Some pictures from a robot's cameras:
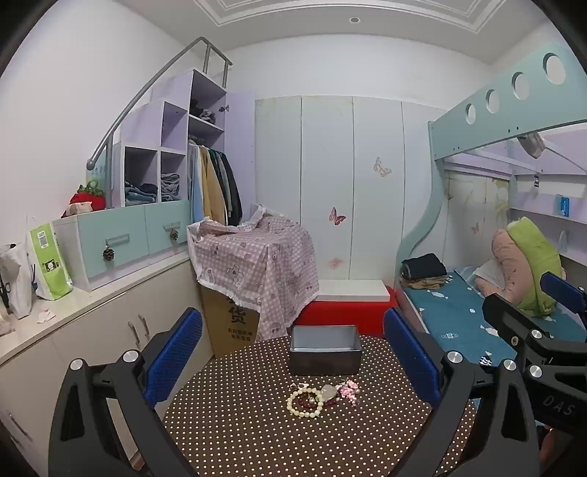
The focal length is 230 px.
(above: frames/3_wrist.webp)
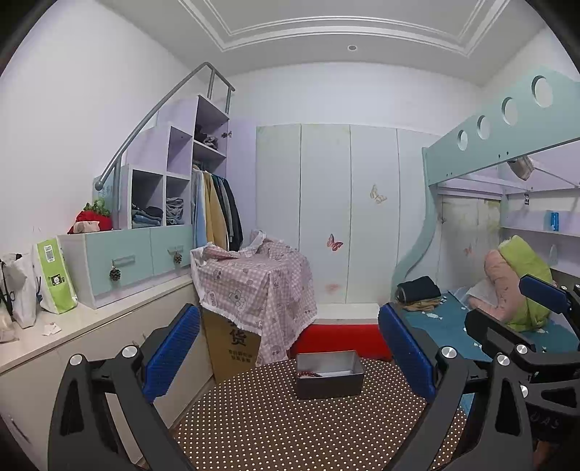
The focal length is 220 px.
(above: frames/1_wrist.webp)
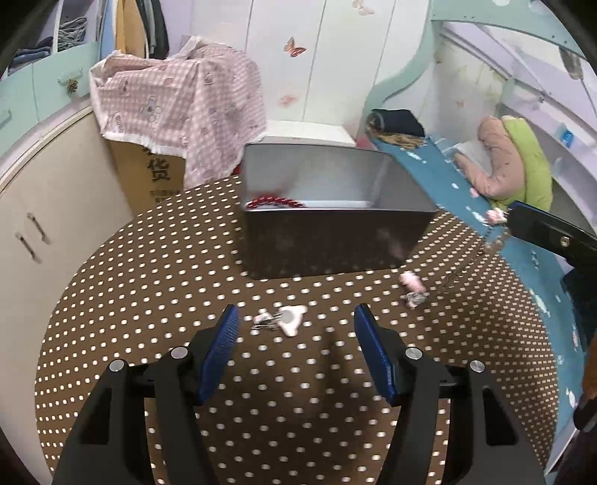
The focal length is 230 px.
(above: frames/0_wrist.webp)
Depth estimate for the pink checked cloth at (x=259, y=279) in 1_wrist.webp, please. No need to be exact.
1.1 m
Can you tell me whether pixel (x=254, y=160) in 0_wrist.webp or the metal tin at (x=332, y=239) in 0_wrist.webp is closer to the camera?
The metal tin at (x=332, y=239) in 0_wrist.webp
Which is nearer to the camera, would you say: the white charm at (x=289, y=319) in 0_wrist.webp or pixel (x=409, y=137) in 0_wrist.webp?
The white charm at (x=289, y=319) in 0_wrist.webp
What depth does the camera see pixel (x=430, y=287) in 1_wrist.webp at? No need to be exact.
1.4 m
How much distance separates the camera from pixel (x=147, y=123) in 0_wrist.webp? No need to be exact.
0.6 m
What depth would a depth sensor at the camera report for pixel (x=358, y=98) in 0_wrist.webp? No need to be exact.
1.2 m
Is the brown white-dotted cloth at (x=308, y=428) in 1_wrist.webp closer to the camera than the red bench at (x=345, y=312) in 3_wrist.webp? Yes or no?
Yes
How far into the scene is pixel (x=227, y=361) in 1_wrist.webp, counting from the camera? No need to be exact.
1.2 m
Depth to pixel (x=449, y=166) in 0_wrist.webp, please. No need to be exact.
1.1 m
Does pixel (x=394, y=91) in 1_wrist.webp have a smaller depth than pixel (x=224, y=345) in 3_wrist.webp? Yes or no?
No
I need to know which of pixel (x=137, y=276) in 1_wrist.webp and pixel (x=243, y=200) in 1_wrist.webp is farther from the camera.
Pixel (x=243, y=200) in 1_wrist.webp
